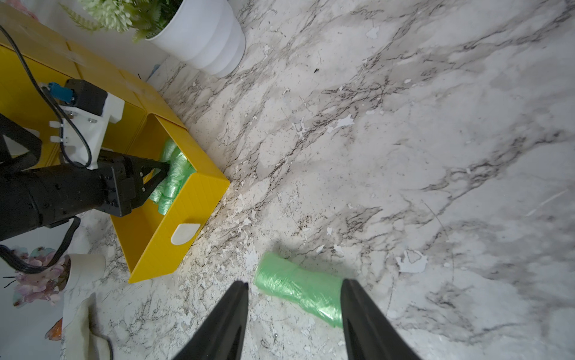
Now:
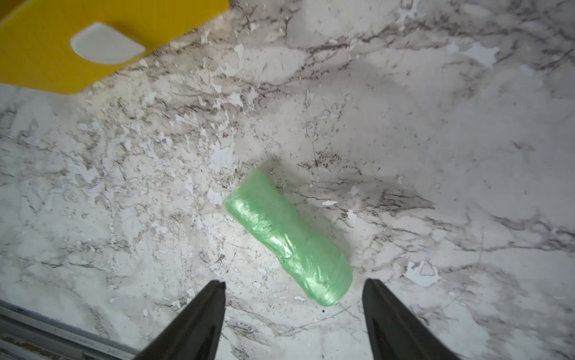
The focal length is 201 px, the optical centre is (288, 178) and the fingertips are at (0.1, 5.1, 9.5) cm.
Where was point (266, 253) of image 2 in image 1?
[301, 313]
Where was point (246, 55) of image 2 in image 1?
[244, 197]
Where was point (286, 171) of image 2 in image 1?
[287, 244]
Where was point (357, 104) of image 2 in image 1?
[303, 183]
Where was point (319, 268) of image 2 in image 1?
[322, 294]
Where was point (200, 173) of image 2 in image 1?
[243, 277]
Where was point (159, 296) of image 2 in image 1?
out of view
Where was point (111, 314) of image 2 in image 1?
out of view
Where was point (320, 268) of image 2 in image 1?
[322, 293]
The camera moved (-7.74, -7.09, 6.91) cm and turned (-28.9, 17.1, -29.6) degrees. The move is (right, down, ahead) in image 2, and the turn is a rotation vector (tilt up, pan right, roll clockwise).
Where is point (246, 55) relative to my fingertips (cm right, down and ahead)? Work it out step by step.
Match in image 1: (244, 197)
Lens distortion: small
Corrected for the turn = (244, 197) rotated by (28.9, -17.1, 29.6) degrees = (191, 39)
Parallax in x = 191 − 246 = -55 px
Pixels from centre = 191 − 288 = -97 px
Depth = (focal length × move right − pixels from centre × move ahead) / parallax = (201 × (-7.74) − (-97) × 6.91) / (-55) = (-1555.74 − (-670.27)) / (-55) = -885.47 / (-55) = 16.1 cm
Right of the camera ≈ -3.4 cm
Down from the camera ≈ -9.1 cm
Offset = (right, down, depth) − fingertips = (-3.4, -9.1, 16.1) − (0.1, 5.1, 9.5) = (-3.5, -14.2, 6.6) cm
Between the fingers? no
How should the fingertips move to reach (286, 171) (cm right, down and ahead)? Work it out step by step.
Match in image 1: (287, 244)
Lens distortion: small
Corrected for the turn = (287, 244) rotated by (28.9, -17.1, 29.6) degrees = (220, 119)
Parallax in x = 220 − 286 = -66 px
Pixels from centre = 220 − 288 = -68 px
Depth = (focal length × move right − pixels from centre × move ahead) / parallax = (201 × (-7.74) − (-68) × 6.91) / (-66) = (-1555.74 − (-469.88)) / (-66) = -1085.86 / (-66) = 16.5 cm
Right of the camera = (x − centre x) × depth / focal length = (286 − 288) × 16.5 / 201 = -0.2 cm
Down from the camera = (y − centre y) × depth / focal length = (171 − 178) × 16.5 / 201 = -0.6 cm
Offset = (right, down, depth) − fingertips = (-0.2, -0.6, 16.5) − (0.1, 5.1, 9.5) = (-0.3, -5.7, 7.0) cm
Between the fingers? no
